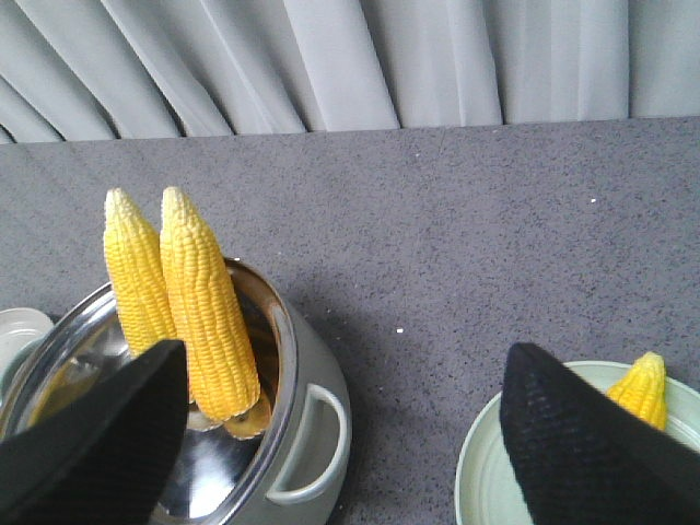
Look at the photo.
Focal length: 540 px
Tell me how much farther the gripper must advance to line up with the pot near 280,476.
Approx. 14.9 cm
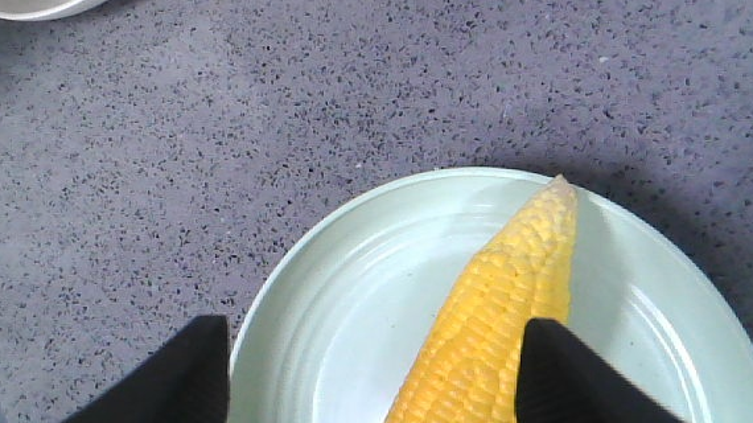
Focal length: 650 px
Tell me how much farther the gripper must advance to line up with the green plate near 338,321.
Approx. 12.6 cm
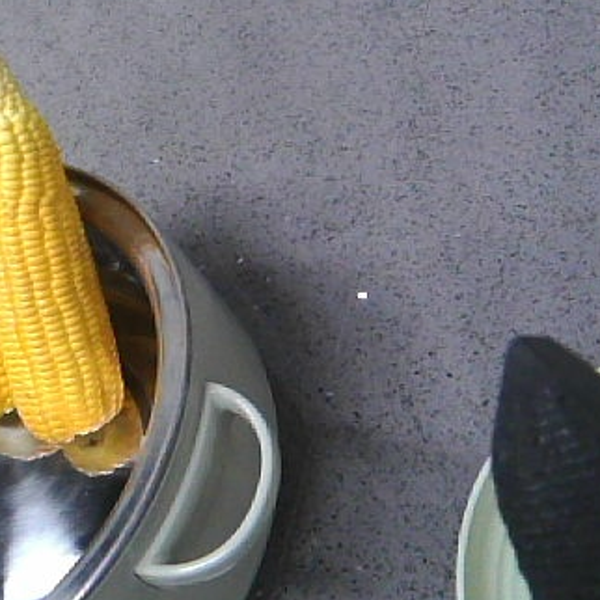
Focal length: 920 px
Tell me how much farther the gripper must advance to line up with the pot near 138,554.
Approx. 14.9 cm
